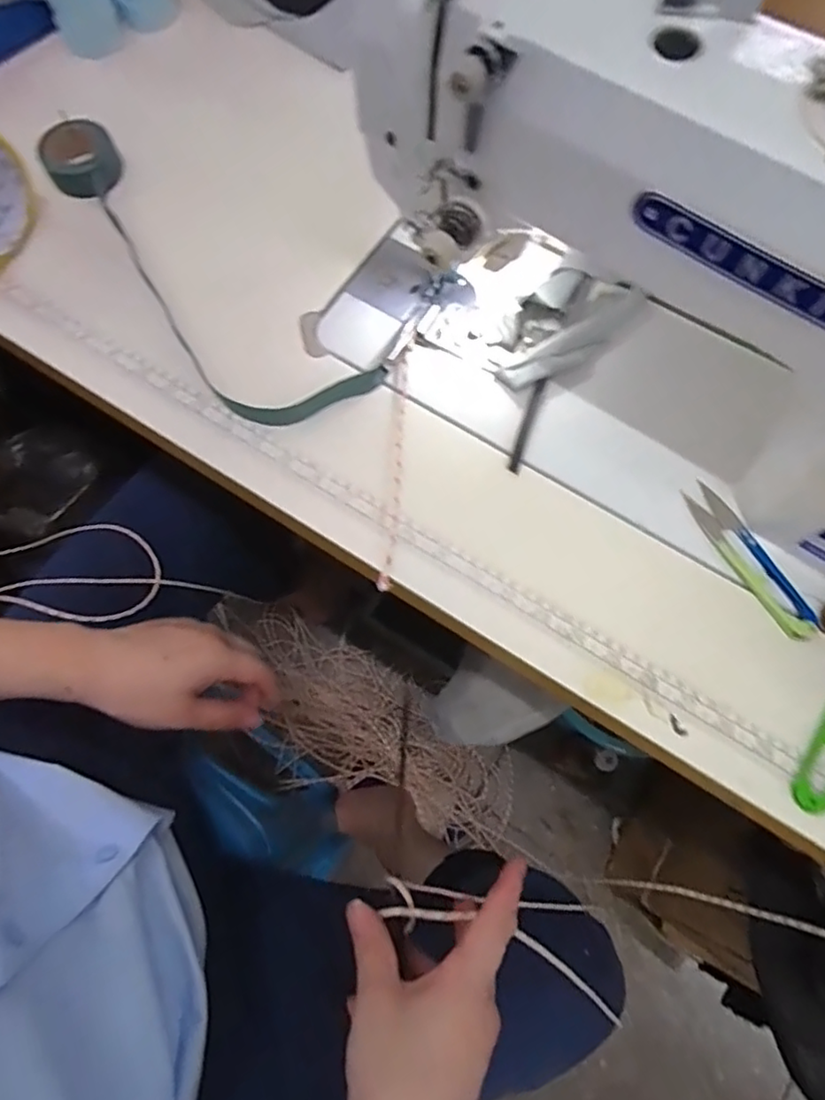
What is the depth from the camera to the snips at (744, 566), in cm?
40.6
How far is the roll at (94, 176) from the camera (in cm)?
45.7
